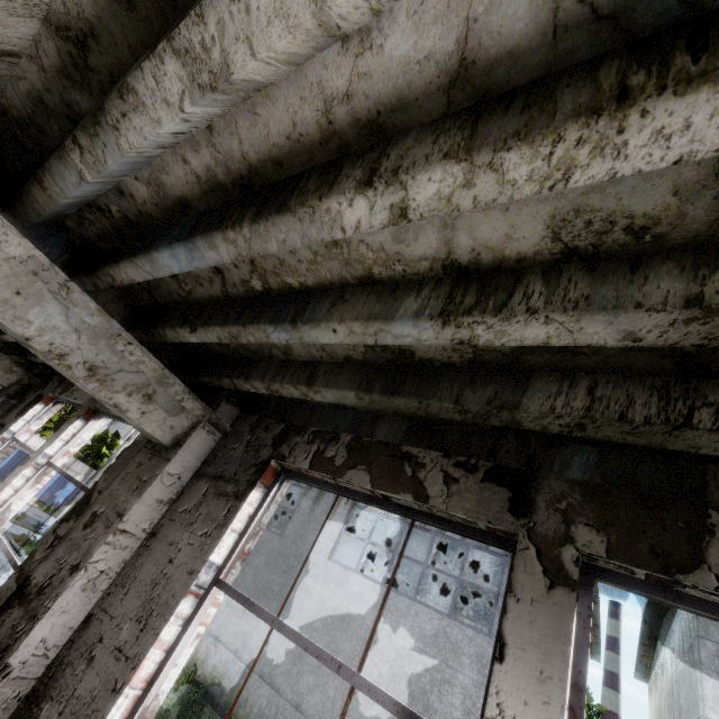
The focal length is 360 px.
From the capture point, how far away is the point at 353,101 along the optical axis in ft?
3.52

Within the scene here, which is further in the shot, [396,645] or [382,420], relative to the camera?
[396,645]

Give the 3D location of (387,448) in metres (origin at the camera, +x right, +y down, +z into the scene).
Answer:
(0.18, 0.58, 2.32)

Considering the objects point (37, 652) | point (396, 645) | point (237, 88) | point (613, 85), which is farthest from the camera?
point (396, 645)

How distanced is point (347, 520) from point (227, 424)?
37.9 feet

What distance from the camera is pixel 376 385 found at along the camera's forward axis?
197 centimetres

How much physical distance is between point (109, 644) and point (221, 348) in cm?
196

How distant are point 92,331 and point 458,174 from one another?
8.31 feet

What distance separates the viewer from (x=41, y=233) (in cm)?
250

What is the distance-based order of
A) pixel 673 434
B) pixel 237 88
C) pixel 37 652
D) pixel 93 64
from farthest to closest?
pixel 37 652, pixel 93 64, pixel 673 434, pixel 237 88

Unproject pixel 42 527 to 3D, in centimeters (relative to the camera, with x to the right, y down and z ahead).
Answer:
(-1829, 968, 2072)

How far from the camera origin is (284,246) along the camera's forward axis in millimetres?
1418

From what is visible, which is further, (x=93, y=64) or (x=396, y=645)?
(x=396, y=645)

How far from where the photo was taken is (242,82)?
3.48 ft

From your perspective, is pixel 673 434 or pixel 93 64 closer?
pixel 673 434

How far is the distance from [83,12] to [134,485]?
2.78 m

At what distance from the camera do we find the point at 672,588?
141 centimetres

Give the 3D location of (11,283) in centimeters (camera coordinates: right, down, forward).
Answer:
(-203, -44, 210)

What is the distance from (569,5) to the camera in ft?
2.46

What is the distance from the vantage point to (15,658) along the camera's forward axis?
212cm

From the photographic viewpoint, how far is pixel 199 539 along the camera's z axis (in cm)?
244

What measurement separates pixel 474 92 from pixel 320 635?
1365cm

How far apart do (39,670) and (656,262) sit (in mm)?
3748
